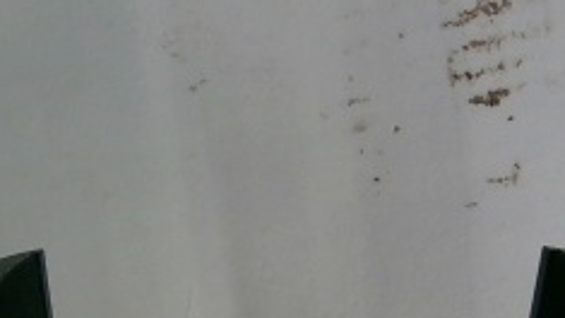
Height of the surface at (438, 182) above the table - 0 inches
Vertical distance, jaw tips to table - 4 inches
